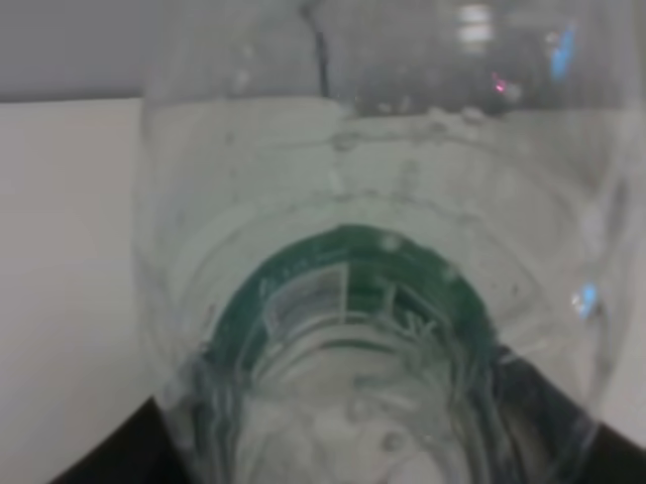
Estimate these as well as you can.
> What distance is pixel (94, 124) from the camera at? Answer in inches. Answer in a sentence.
The z-distance from the camera to pixel (94, 124) is 13.3 in.
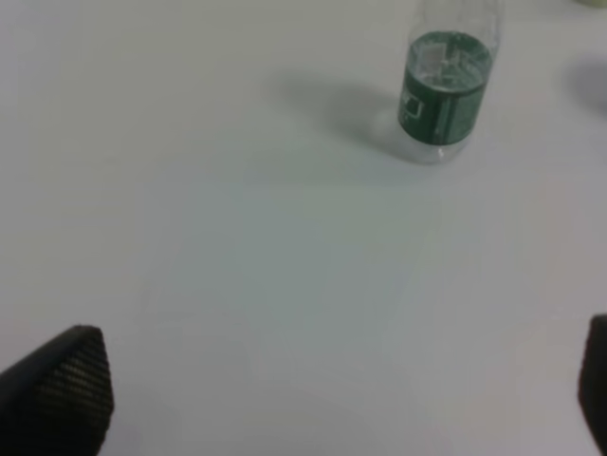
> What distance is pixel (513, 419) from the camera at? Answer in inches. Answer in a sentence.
The z-distance from the camera to pixel (513, 419) is 12.3 in.
